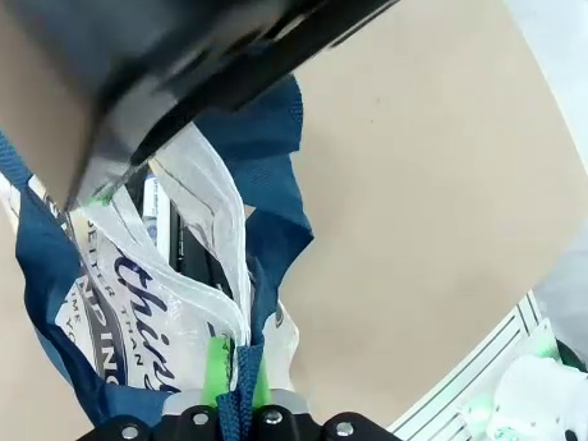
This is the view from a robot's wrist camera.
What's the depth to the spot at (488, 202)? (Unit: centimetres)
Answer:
Around 54.0 cm.
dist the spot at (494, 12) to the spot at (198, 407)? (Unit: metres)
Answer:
Somewhere around 0.691 m.
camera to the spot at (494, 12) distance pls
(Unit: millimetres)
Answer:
Depth: 601 mm.
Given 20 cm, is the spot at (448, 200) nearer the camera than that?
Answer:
No
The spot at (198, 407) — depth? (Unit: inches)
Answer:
Roughly 4.1 in.
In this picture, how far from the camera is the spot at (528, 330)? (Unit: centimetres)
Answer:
The camera is 91.6 cm from the spot at (528, 330).
